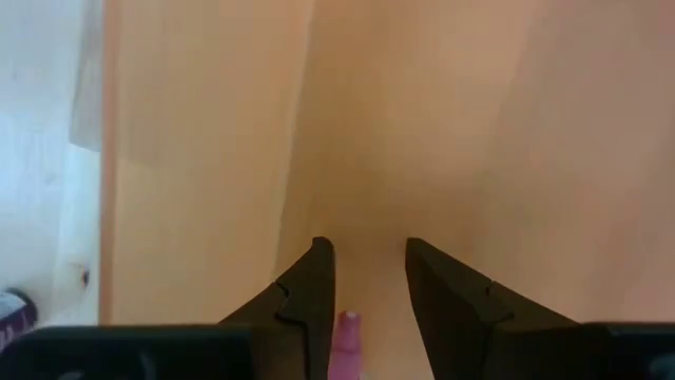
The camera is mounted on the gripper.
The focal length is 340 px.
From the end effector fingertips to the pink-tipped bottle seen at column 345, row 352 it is 3.9 centimetres.
